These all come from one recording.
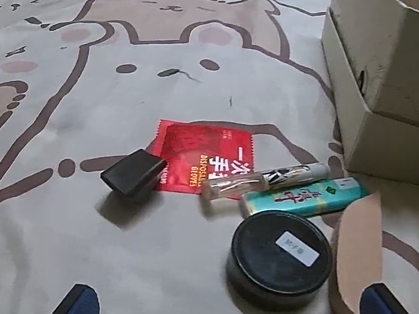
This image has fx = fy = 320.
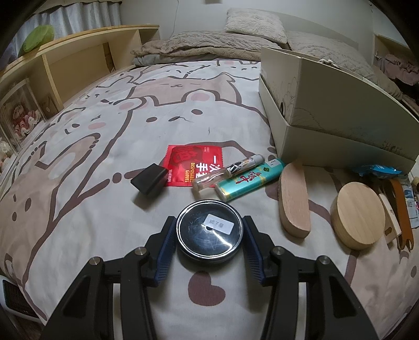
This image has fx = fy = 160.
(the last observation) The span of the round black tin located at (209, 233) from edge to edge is 45 millimetres.
